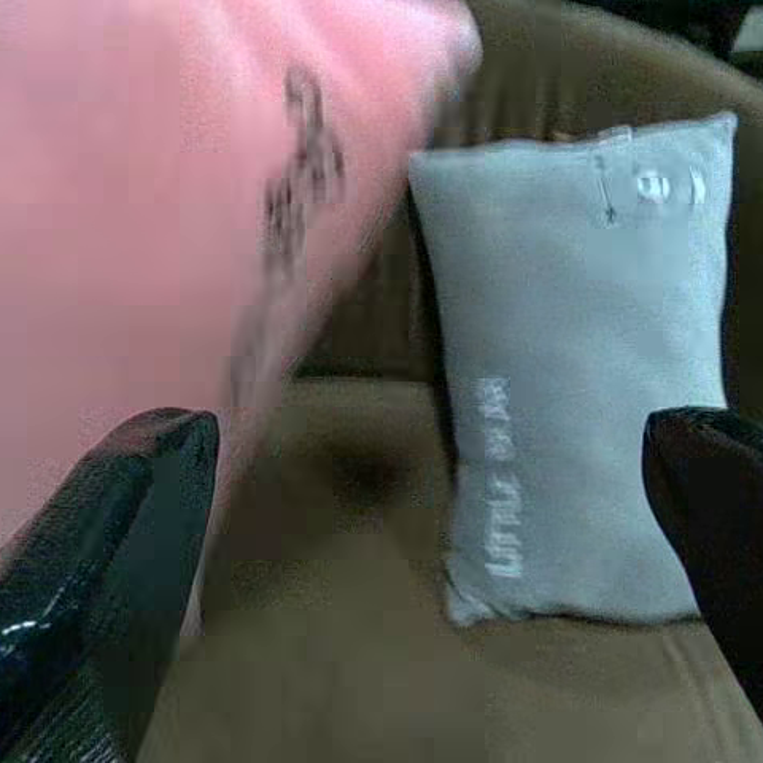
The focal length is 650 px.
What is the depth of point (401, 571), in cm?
54.0
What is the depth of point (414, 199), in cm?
62.9
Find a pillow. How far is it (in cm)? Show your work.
Pixel: (579, 253)
Edge pixels: (572, 145), (614, 620)
Span in the image = √((614 - 572)² + (620 - 145)²) = 477 px
Actual span ≈ 39.2 cm
Depth = focal length · actual span / span in the image = 650 · 39.2 / 477 = 53.4 cm
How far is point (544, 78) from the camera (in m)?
0.640
